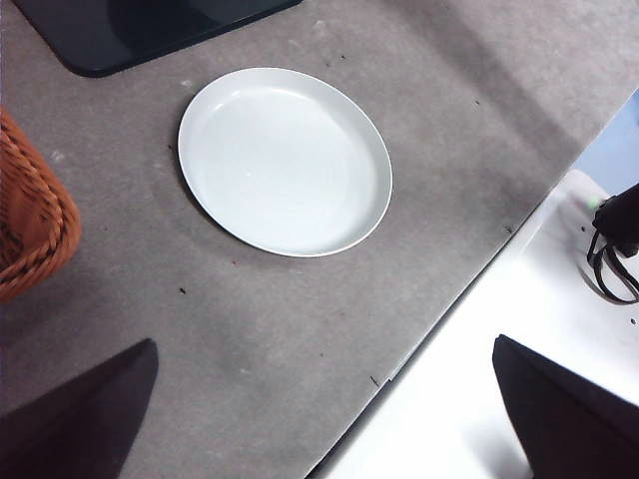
Query: So if the wicker basket at (38, 212) were to go to where the plate at (285, 162) is, what's that move in the camera's left/right, up/down and forward/back?
Result: Right by 130 mm, up by 52 mm and forward by 135 mm
Query: width of the plate at (285, 162) more than 100 mm? Reply YES or NO.
Result: YES
